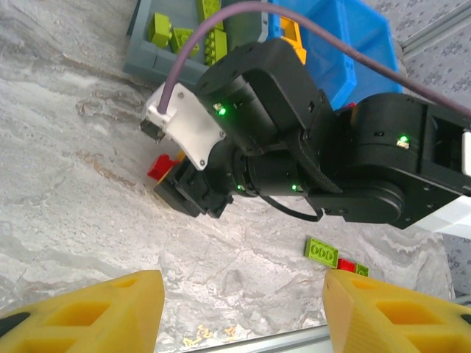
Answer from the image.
The small green brick @ (x=180, y=34) is not as close as the lime green brick @ (x=319, y=251) to which side edge of the photo, right or left?
1. right
2. left
=> 1
If a zoomed-in crop is centered on the lime green brick @ (x=319, y=251) and I want it on the small green brick @ (x=180, y=34) instead, which way do I slide the crop, right or left?
1. right
2. left
=> 2
